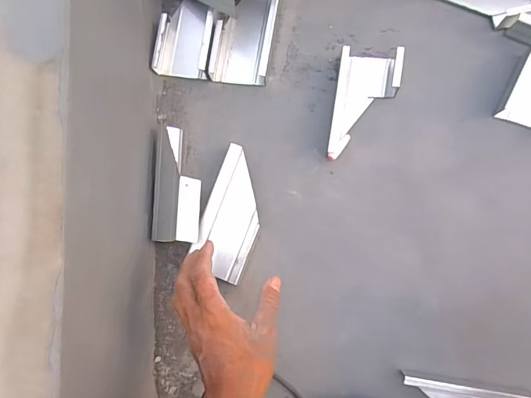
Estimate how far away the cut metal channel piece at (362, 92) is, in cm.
50.8
